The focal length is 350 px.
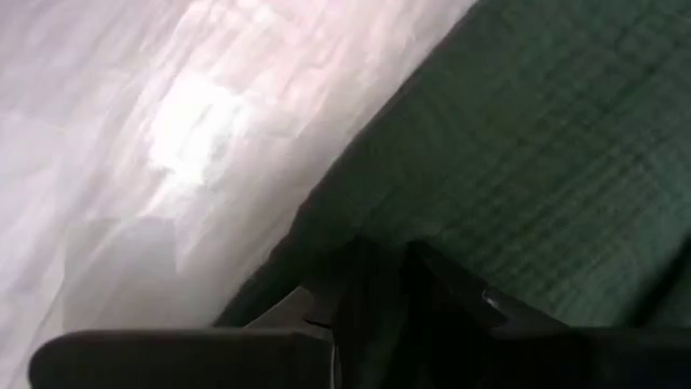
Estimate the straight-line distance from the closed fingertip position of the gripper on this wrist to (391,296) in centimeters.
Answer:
1.4

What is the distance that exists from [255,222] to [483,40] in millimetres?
76

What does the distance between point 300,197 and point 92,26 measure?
60mm

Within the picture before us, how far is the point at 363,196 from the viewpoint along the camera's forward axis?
3.78 inches

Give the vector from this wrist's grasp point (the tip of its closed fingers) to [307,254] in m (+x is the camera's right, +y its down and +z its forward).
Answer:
(-0.022, -0.004, -0.013)

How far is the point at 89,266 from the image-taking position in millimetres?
86

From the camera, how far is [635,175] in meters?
0.097

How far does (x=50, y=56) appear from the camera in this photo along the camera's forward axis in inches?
2.96

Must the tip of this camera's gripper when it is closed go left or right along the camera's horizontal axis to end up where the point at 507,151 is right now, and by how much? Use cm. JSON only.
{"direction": "right", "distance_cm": 3.4}

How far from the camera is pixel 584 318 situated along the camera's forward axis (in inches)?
4.05

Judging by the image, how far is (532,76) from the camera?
93 mm

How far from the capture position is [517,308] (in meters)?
0.064

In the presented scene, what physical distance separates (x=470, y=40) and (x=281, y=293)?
0.084 metres

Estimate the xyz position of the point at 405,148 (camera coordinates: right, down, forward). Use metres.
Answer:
(0.016, -0.014, 0.096)

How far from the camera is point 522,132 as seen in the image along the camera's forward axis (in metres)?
0.096

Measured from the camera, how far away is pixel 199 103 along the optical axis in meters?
0.083

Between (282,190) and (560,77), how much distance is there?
0.080 m

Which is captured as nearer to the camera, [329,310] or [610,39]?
[329,310]

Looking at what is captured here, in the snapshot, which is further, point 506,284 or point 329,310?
point 506,284

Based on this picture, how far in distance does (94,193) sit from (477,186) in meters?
0.098

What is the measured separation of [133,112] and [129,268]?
39 millimetres

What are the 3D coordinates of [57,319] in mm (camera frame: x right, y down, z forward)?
(-73, 31, 87)

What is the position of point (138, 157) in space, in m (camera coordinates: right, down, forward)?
(-0.050, -0.010, 0.083)
